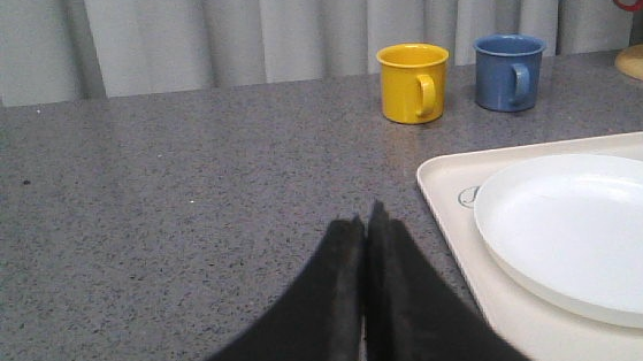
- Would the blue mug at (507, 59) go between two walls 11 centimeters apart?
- yep
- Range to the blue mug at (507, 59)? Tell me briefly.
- Approximately 58.2 centimeters.
